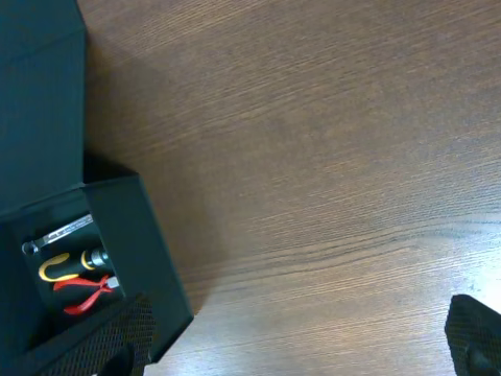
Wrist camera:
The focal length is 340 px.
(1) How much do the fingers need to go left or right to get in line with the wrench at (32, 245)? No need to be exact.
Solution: Relative to the jaws, the side-to-side position of the wrench at (32, 245) is 0.32 meters left.
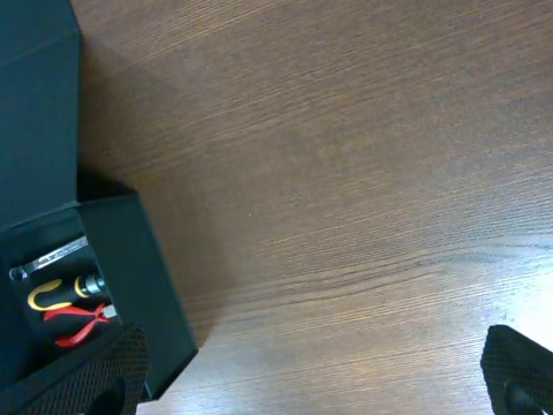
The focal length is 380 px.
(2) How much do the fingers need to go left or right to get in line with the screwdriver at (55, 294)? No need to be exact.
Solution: Relative to the jaws, the side-to-side position of the screwdriver at (55, 294) is 0.27 meters left.
